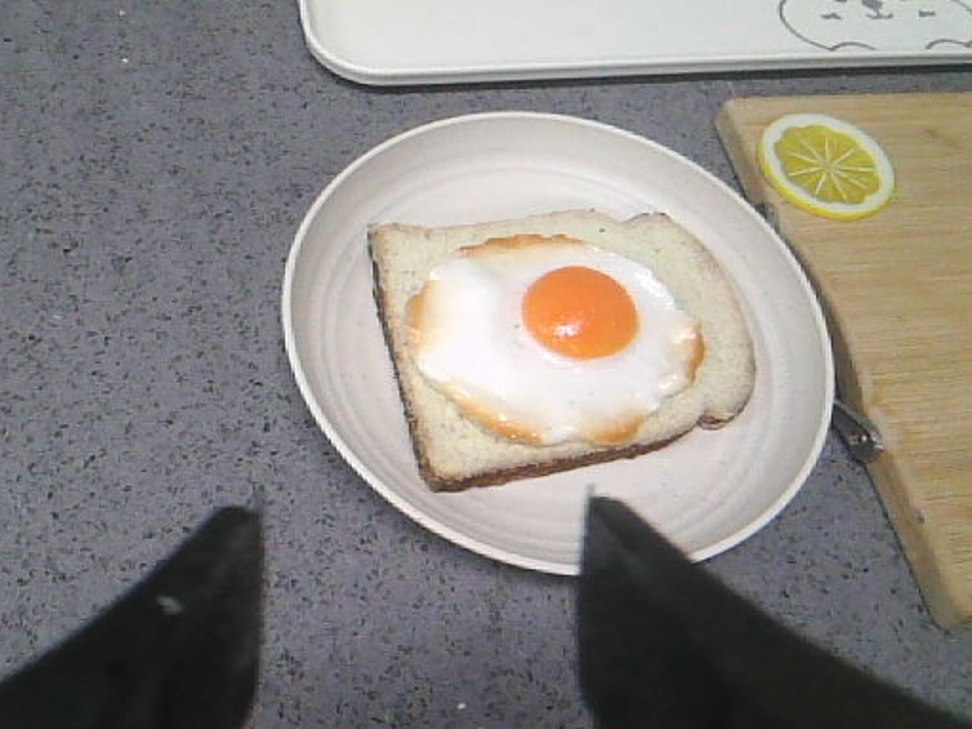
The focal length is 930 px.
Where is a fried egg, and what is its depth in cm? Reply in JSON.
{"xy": [556, 339], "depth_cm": 32.6}
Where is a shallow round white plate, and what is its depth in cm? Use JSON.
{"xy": [712, 486], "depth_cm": 32.6}
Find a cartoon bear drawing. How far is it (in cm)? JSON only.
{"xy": [830, 10], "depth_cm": 48.7}
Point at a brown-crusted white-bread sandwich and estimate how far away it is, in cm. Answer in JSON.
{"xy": [463, 453], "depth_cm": 30.7}
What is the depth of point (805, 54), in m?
0.455
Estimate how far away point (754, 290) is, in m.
0.364
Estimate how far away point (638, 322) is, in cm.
33.4
